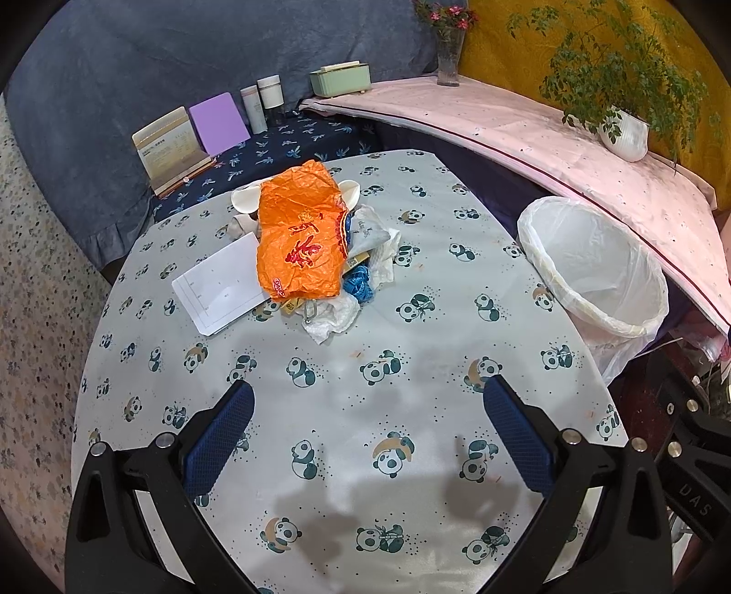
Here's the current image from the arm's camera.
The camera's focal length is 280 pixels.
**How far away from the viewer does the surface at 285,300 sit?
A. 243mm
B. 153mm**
A. 243mm

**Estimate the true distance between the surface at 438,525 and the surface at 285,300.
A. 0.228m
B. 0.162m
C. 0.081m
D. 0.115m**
A. 0.228m

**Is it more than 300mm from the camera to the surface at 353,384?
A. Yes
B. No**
B. No

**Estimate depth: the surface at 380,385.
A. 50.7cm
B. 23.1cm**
B. 23.1cm

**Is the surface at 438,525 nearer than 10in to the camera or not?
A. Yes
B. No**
A. Yes

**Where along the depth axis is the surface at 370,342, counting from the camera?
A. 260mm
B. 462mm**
A. 260mm

